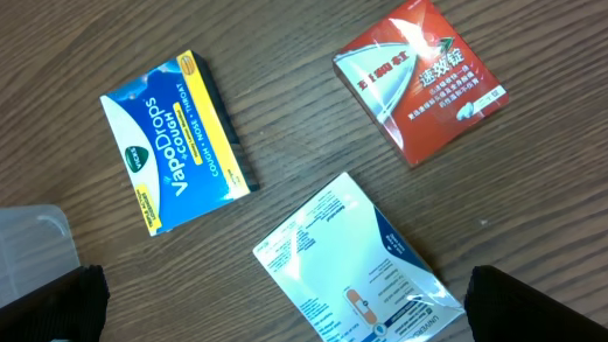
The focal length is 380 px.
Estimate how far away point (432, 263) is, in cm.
25.6
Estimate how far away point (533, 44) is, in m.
0.25
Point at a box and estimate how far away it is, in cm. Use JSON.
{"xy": [172, 127], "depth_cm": 27.0}
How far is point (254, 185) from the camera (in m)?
0.27
